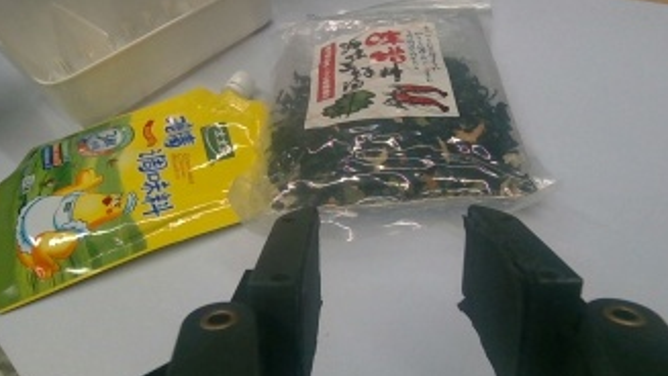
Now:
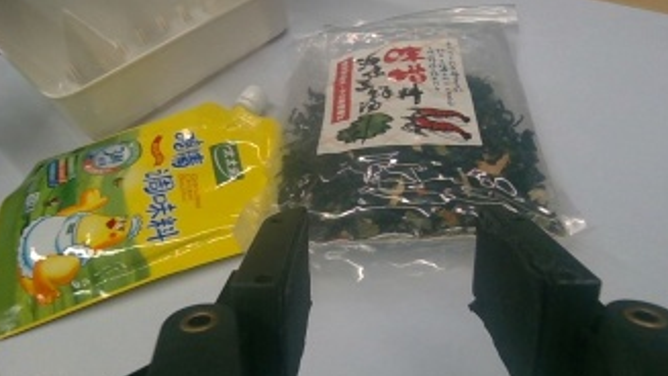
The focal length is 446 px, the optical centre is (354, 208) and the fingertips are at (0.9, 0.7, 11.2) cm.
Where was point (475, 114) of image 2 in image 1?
[452, 89]
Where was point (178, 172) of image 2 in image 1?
[171, 152]
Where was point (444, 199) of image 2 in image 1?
[425, 164]
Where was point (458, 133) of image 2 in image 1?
[437, 106]
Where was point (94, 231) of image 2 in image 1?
[91, 209]
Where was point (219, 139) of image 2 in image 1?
[209, 122]
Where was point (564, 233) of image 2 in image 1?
[536, 191]
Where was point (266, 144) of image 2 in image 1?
[255, 124]
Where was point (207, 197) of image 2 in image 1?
[199, 173]
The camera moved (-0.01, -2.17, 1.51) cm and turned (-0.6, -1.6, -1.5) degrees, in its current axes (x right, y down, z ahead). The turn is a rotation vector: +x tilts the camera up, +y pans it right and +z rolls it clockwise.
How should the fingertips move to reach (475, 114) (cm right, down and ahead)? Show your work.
In image 1: (452, 89)
Lens distortion: small
With the camera's turn undone = (452, 89) rotated by (0.6, 1.6, 1.5) degrees = (469, 86)
Disparity in y = 86 − 114 = -28 px
Pixels from centre = 86 − 208 = -122 px
Depth = (focal length × move down − pixels from centre × move ahead) / disparity = (446 × (-2.17) − (-122) × 1.51) / (-28) = (-967.82 − (-184.22)) / (-28) = -783.6 / (-28) = 28.0 cm
Right of the camera = (x − centre x) × depth / focal length = (475 − 354) × 28.0 / 446 = 7.6 cm
Down from the camera = (y − centre y) × depth / focal length = (114 − 208) × 28.0 / 446 = -5.9 cm
From the fingertips = (right, down, depth) − fingertips = (7.6, -5.9, 28.0) − (0.9, 0.7, 11.2) = (6.7, -6.6, 16.8) cm
Between the fingers? no
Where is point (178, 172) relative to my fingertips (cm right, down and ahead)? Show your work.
In image 1: (171, 152)
Lens distortion: small
With the camera's turn undone = (171, 152) rotated by (0.6, 1.6, 1.5) degrees = (187, 143)
Disparity in y = 143 − 172 = -29 px
Pixels from centre = 143 − 208 = -65 px
Depth = (focal length × move down − pixels from centre × move ahead) / disparity = (446 × (-2.17) − (-65) × 1.51) / (-29) = (-967.82 − (-98.15)) / (-29) = -869.67 / (-29) = 30.0 cm
Right of the camera = (x − centre x) × depth / focal length = (178 − 354) × 30.0 / 446 = -11.8 cm
Down from the camera = (y − centre y) × depth / focal length = (172 − 208) × 30.0 / 446 = -2.4 cm
From the fingertips = (right, down, depth) − fingertips = (-11.8, -2.4, 30.0) − (0.9, 0.7, 11.2) = (-12.7, -3.1, 18.8) cm
Between the fingers? no
